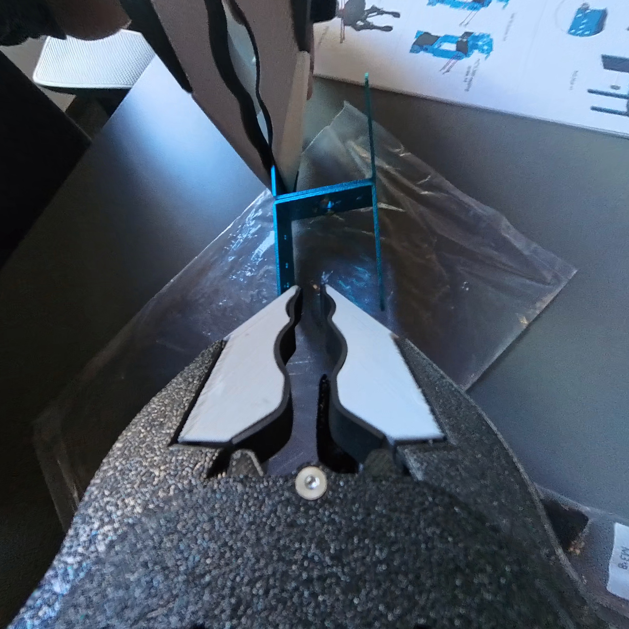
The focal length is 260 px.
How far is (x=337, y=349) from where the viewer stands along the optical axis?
10.3 centimetres

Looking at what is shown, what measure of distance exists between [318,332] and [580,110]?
0.703ft

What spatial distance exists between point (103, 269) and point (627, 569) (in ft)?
1.109

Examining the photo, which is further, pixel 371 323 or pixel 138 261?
pixel 138 261

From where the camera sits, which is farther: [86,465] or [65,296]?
[65,296]

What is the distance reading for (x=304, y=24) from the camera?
0.366 ft

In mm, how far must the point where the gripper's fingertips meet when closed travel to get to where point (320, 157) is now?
98

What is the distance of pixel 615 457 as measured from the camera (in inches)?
5.28

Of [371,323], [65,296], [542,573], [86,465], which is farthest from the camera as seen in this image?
[65,296]

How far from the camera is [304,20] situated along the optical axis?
0.111m

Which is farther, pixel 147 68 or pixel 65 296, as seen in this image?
pixel 147 68

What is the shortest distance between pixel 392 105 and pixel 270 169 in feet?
0.339

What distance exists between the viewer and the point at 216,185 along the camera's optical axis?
187mm

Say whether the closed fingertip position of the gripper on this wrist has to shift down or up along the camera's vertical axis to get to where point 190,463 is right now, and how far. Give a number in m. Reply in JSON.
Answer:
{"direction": "down", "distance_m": 0.048}

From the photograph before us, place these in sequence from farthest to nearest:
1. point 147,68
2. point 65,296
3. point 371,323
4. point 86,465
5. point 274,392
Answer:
point 147,68
point 65,296
point 86,465
point 371,323
point 274,392

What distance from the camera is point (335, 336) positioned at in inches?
3.96

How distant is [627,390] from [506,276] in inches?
3.24

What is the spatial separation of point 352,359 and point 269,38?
0.466 ft

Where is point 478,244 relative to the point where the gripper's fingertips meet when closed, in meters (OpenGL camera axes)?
(0.100, 0.027, -0.008)

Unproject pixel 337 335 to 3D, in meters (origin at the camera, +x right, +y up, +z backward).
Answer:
(0.009, -0.008, -0.100)

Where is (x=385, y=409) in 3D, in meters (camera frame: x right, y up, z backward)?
(0.019, -0.025, -0.070)

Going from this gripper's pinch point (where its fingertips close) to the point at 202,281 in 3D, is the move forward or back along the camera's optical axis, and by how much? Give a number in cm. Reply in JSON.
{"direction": "forward", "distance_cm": 2.4}

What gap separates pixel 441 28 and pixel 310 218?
6.53 inches

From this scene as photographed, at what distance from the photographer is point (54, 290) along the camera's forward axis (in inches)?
7.38

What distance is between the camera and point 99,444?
165 mm

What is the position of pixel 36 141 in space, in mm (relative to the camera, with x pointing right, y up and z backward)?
(-205, 128, -195)

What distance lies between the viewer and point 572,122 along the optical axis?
0.164m
